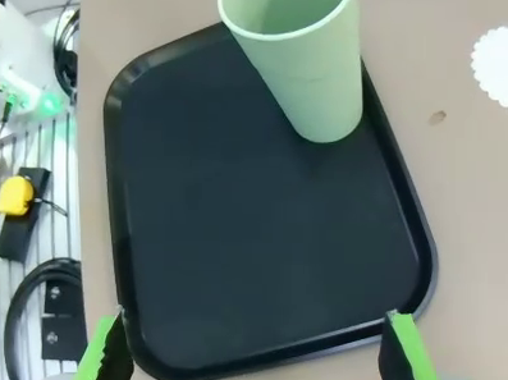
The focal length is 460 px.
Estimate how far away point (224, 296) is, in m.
0.375
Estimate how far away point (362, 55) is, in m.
0.414
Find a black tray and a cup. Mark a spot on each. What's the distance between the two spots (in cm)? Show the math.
Black tray: at (269, 245), depth ≈ 37.8 cm
Cup: at (288, 8), depth ≈ 32.5 cm
Gap in the image plane ≈ 18.0 cm
Depth gap = 37.8 − 32.5 = 5.3 cm
Total distance = √(gap in the image plane² + depth gap²) = √(18.0² + 5.3²) = 18.8 cm
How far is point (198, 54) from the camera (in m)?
0.473
